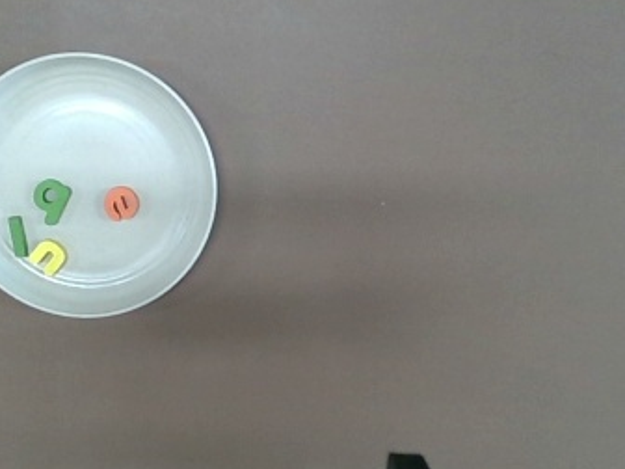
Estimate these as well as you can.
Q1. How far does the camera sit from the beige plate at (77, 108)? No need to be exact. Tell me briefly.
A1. Around 519 millimetres.

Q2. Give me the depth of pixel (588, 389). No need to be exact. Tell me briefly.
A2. Its depth is about 614 millimetres.

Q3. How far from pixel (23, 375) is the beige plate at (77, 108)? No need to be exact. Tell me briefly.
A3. The distance is about 220 millimetres.

